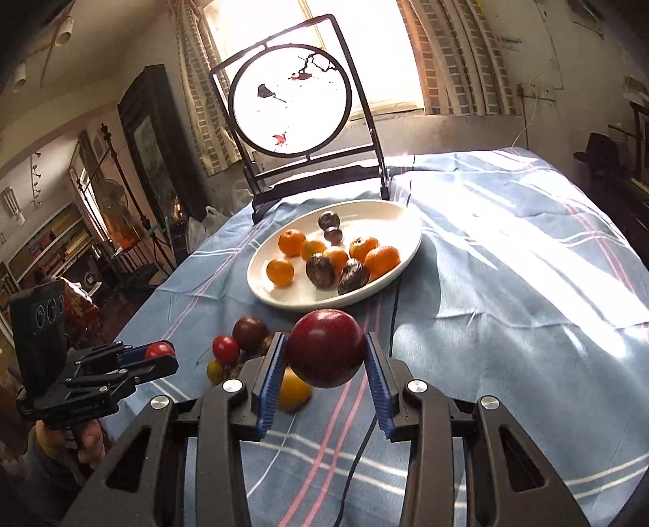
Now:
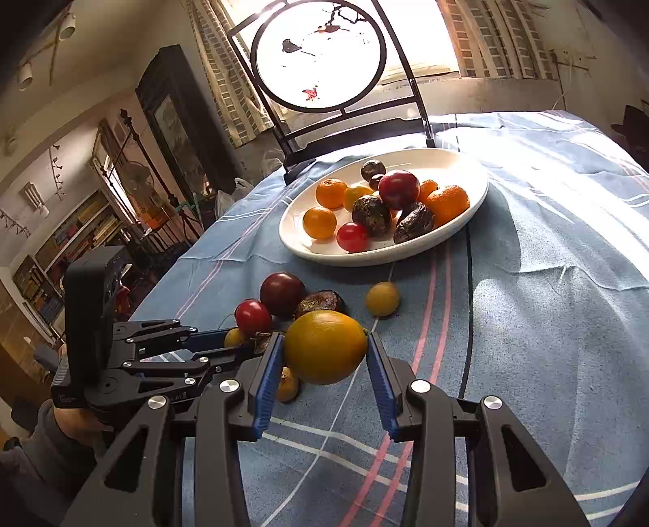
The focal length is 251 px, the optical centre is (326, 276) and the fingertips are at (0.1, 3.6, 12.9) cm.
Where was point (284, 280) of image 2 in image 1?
[251, 324]
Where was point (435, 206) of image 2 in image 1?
[371, 264]
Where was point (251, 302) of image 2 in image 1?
[224, 338]
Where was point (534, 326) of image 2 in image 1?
[440, 359]
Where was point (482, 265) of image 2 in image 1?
[404, 312]
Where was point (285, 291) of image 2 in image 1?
[252, 332]
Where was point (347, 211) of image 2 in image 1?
[303, 260]
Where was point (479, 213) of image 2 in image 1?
[411, 265]
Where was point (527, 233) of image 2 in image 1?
[448, 284]
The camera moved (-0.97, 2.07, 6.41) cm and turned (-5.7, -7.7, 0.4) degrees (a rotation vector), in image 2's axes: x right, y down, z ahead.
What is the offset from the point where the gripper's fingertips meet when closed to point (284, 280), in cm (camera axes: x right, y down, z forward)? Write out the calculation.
In image 1: (251, 324)
Lens distortion: too large to triangulate
Depth: about 21.4 cm
Right of the camera = (x - centre x) * depth / focal length = (284 - 326) * 21.4 / 251 = -3.6 cm
Down from the camera = (y - centre y) * depth / focal length = (280 - 276) * 21.4 / 251 = 0.3 cm
Offset = (right, down, depth) - fingertips = (-3.6, 0.3, 21.4) - (0.1, 3.6, 12.9) = (-3.7, -3.3, 8.5) cm
Between the fingers? no
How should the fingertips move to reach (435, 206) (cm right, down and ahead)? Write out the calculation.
In image 1: (371, 264)
Lens distortion: too large to triangulate
Depth: about 19.4 cm
Right of the camera: about 9.4 cm
Down from the camera: about -6.0 cm
Offset = (right, down, depth) - fingertips = (9.4, -6.0, 19.4) - (0.1, 3.6, 12.9) = (9.3, -9.6, 6.5) cm
Between the fingers? no
